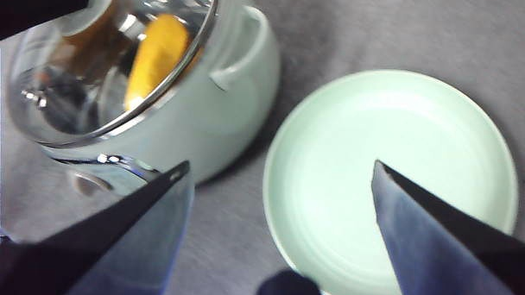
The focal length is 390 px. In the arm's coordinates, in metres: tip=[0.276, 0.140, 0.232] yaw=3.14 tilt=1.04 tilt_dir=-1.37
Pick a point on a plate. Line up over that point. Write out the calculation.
Plate: at (371, 131)
Where the gripper would land: (371, 290)
Error right in the picture ≈ 0.019 m
Error up in the picture ≈ 0.131 m
Picture right, in the arm's axes = (cos(yaw), sin(yaw)) = (cos(3.14), sin(3.14)) = (-1.000, 0.002)
Picture up, in the arm's axes = (-sin(yaw), cos(yaw)) = (-0.002, -1.000)
Move = error right × picture right + error up × picture up = 0.019 × (-1.000, 0.002) + 0.131 × (-0.002, -1.000) = (-0.019, -0.131) m
Target = tip + move = (0.276, 0.140) + (-0.019, -0.131) = (0.257, 0.009) m
Distance to move = √((-0.019)² + (-0.131)²) = 0.132 m
Lined up already (within 0.02 m)? 0.132 ≥ 0.02, so no
